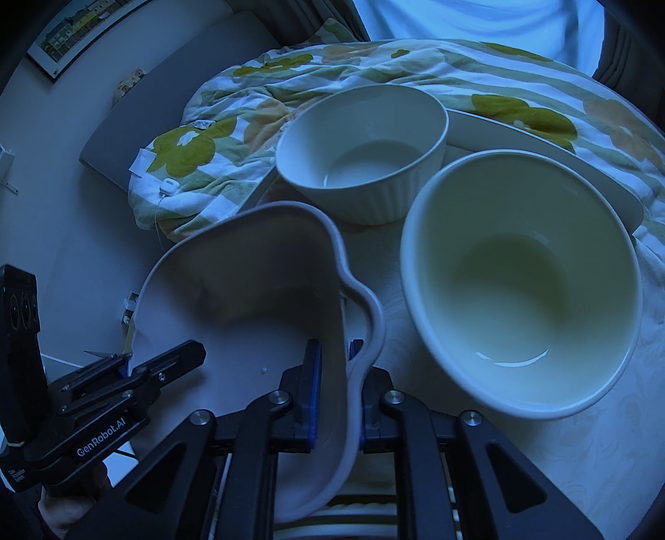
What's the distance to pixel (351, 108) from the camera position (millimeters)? 180
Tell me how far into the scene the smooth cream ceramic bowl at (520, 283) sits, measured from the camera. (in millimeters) 116
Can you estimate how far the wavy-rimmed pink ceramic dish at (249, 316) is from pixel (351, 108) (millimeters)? 187
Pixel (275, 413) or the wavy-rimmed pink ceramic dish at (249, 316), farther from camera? wavy-rimmed pink ceramic dish at (249, 316)
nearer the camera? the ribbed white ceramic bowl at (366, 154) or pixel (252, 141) ribbed white ceramic bowl at (366, 154)
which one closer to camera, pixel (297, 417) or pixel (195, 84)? pixel (297, 417)
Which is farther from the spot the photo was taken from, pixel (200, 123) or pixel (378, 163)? pixel (200, 123)
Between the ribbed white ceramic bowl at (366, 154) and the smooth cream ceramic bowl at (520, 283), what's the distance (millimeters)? 152
